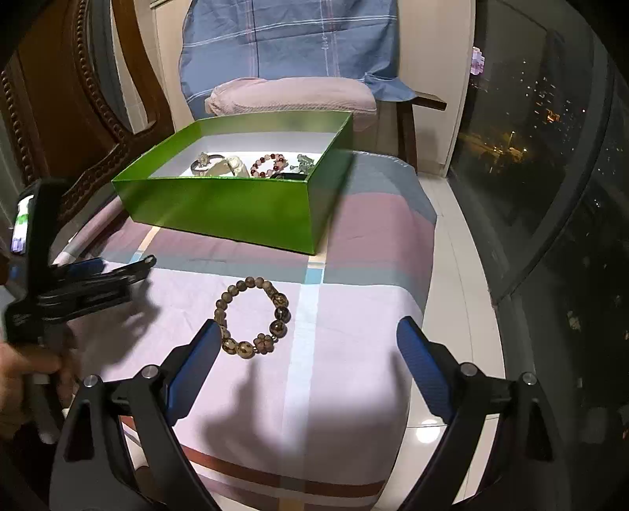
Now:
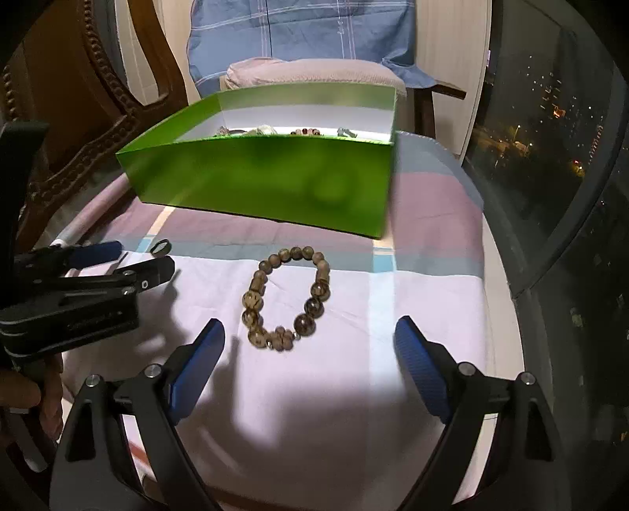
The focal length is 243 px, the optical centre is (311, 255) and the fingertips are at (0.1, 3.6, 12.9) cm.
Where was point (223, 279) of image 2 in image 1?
[192, 288]
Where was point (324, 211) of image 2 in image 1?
[271, 233]
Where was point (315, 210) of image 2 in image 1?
[265, 232]
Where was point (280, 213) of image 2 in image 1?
[238, 235]
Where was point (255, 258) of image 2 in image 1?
[216, 272]
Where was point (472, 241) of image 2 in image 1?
[401, 255]
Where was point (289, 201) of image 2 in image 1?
[245, 225]
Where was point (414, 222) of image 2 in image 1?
[349, 239]
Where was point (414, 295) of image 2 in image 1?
[337, 303]
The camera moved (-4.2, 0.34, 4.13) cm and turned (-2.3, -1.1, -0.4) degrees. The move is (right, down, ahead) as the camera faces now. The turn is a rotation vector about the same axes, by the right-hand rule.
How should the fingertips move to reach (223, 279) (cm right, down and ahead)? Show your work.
Match in image 1: (192, 288)
Lens distortion: too large to triangulate
Depth by eye: about 15.8 cm
Right of the camera: about -6.0 cm
Down from the camera: about 1.6 cm
From the fingertips = (right, down, depth) - fingertips = (-6.0, 1.6, 15.8) - (0.1, 3.6, 12.9) = (-6.1, -2.0, 2.9) cm
Would the fingertips close on that exact spot? no
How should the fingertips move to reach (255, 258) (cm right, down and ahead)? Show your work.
Match in image 1: (216, 272)
Lens distortion: too large to triangulate
Depth by eye: about 16.8 cm
Right of the camera = (x - centre x) * depth / focal length = (255 - 311) * 16.8 / 243 = -3.9 cm
Down from the camera = (y - centre y) * depth / focal length = (258 - 255) * 16.8 / 243 = 0.2 cm
From the fingertips = (right, down, depth) - fingertips = (-3.9, 0.2, 16.8) - (0.1, 3.6, 12.9) = (-4.0, -3.4, 3.9) cm
Would the fingertips close on that exact spot? no
